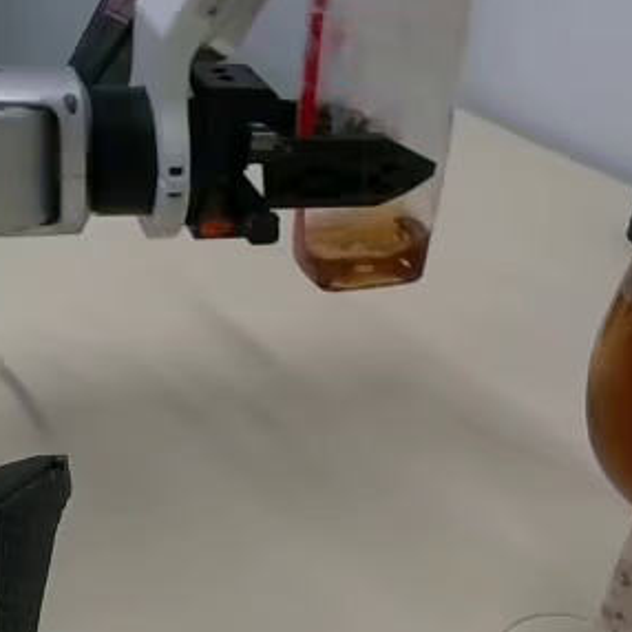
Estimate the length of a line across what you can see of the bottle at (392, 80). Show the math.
Actual span ≈ 5.8 cm
Opposite edges: (305, 71), (457, 88)
Span in the image = √((457 - 305)² + (88 - 71)²) = 153 px
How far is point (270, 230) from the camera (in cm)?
32.9
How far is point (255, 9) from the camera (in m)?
0.28
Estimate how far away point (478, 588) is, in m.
0.29
